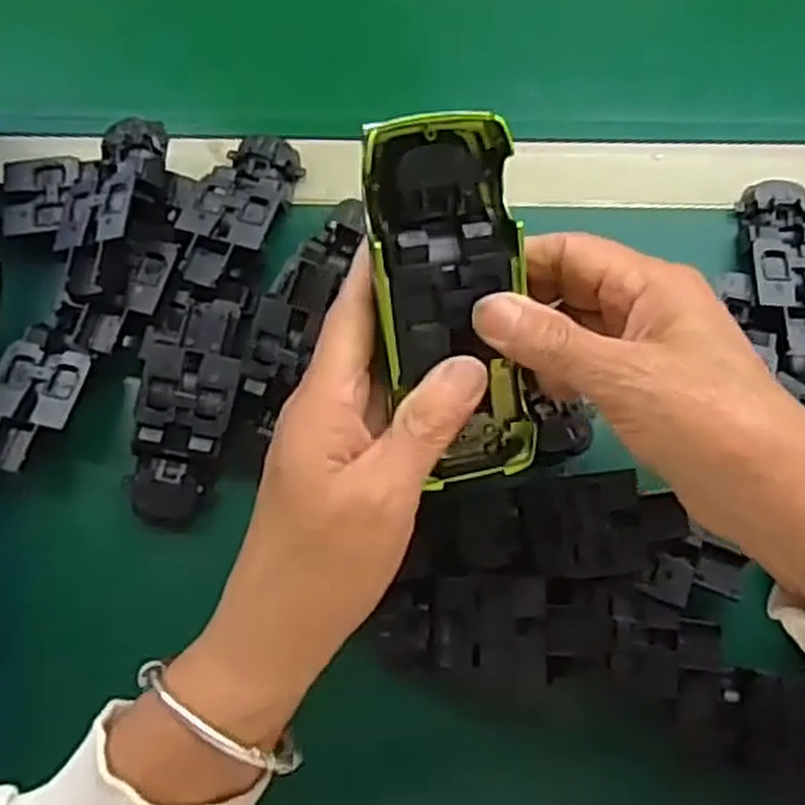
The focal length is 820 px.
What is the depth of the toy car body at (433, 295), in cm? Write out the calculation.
Opposite edges: (431, 113), (472, 479)
Real size ≈ 13.3 cm
Apparent size = sqrt((472 - 431)^2 + (479 - 113)^2) = 368 px
Distance from the camera = focal length * real size / apparent size = 820 * 13.3 / 368 = 29.6 cm
